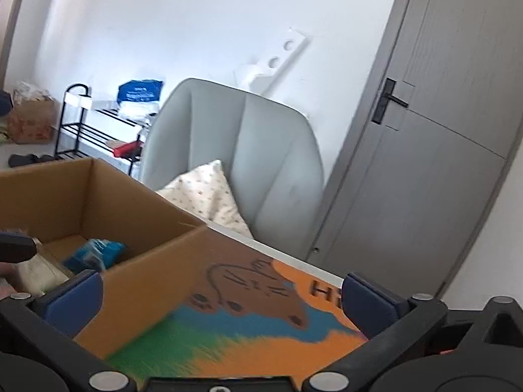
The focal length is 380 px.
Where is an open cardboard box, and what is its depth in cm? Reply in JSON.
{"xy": [148, 289], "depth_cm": 27.1}
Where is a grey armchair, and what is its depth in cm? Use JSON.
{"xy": [239, 138], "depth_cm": 99.6}
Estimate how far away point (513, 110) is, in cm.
146.2
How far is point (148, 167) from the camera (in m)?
0.864
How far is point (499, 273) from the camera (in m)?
1.263
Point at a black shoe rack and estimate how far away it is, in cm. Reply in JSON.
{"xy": [98, 133], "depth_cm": 236.6}
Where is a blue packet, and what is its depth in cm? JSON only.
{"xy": [98, 252], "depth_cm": 34.3}
